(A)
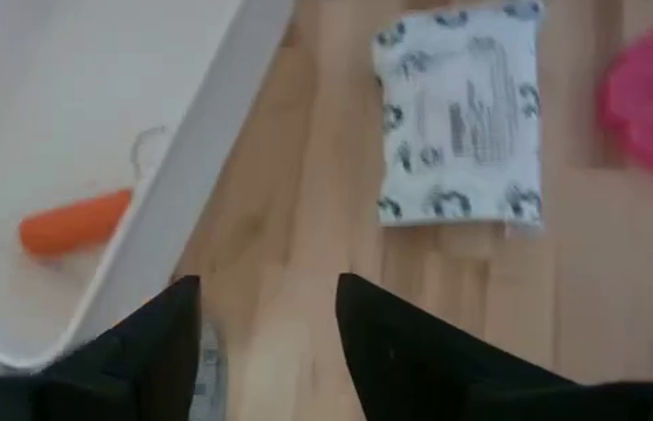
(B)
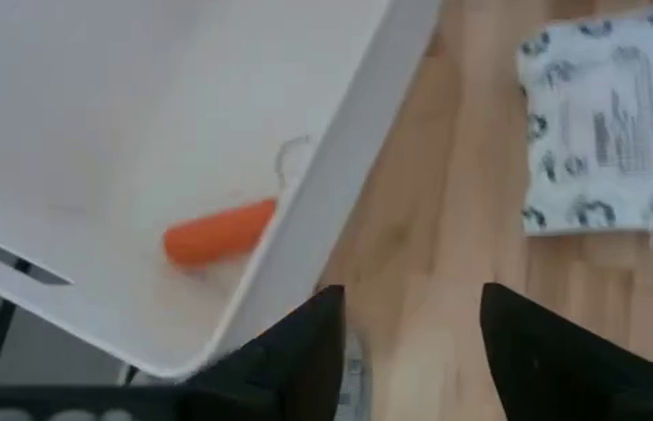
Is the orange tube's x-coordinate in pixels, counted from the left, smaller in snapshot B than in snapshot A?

no

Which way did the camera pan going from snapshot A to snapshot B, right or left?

left

